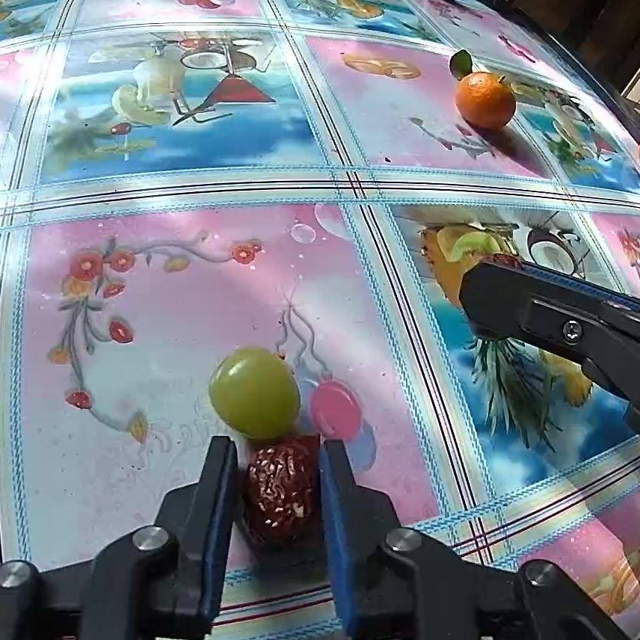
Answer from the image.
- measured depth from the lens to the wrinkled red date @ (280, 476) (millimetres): 115
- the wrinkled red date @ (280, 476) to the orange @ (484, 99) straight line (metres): 0.232
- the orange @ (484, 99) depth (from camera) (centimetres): 22.0
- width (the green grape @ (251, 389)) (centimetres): 2.5
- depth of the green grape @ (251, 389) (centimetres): 11.8
